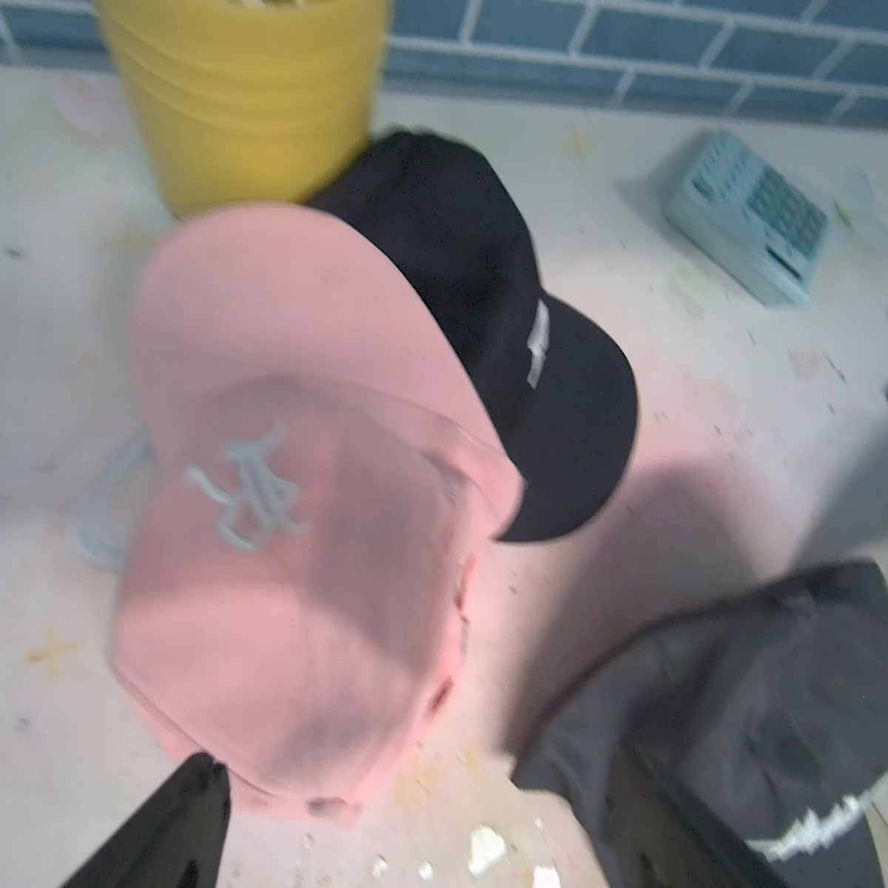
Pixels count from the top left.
Taking x as the pixel column, increasing rightward, which object would argmin over x return: the black cap at (419,192) or the calculator? the black cap
In a horizontally mirrored copy of this shot, the black cap at (419,192) sits on which side of the calculator, left or right? right
When painting this scene from back to front, would the black cap at (419,192) be painted after the calculator? yes
In a depth map from this camera where larger values mean farther, would the calculator have a larger value than the black cap at (419,192)? yes
